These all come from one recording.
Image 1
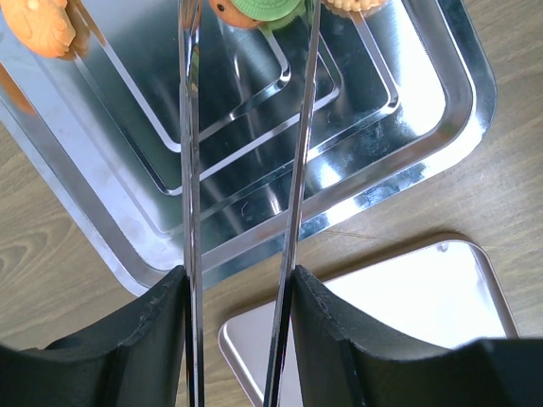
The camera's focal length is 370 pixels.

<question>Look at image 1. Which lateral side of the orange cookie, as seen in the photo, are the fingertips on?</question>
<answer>Right.</answer>
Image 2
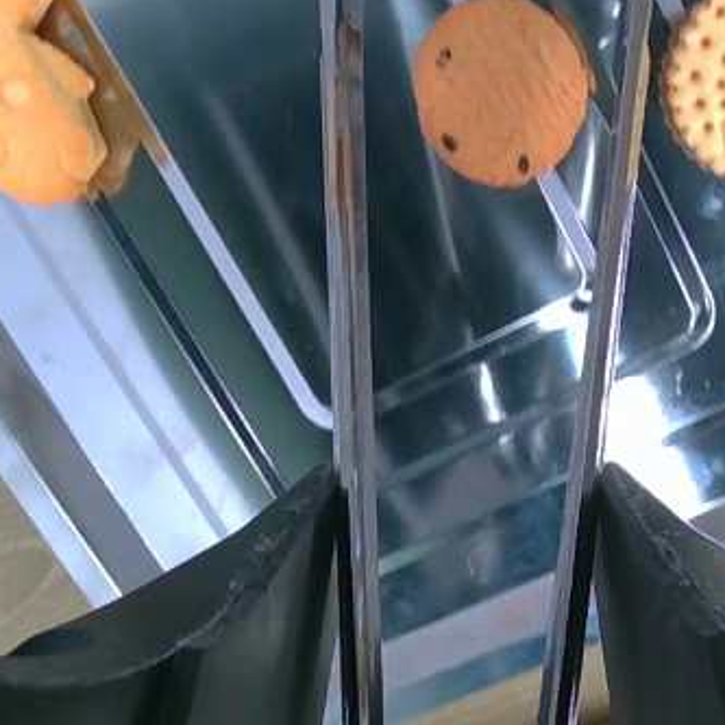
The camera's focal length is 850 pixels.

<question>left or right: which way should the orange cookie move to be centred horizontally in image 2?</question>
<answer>Left.</answer>
